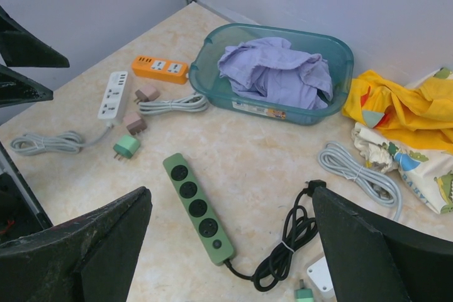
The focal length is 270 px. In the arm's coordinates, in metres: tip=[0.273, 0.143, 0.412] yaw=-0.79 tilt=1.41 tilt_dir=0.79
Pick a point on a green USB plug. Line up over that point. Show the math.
Green USB plug: pixel (304, 290)
Going straight down, the gripper lands at: (249, 276)
Error right in the image ≈ 0.091 m
Error up in the image ≈ -0.027 m
Image right, in the arm's axes = (cos(yaw), sin(yaw)) = (cos(-0.79), sin(-0.79)) = (0.704, -0.710)
Image up, in the arm's axes = (-sin(yaw), cos(yaw)) = (0.710, 0.704)
Move = error right * image right + error up * image up = 0.091 * (0.704, -0.710) + (-0.027) * (0.710, 0.704) = (0.045, -0.084) m
Target = tip + move = (0.273, 0.143) + (0.045, -0.084) = (0.318, 0.059) m
Length of the move = sqrt(0.045^2 + (-0.084)^2) = 0.095 m
Already lined up (within 0.02 m)? 0.095 >= 0.02, so no
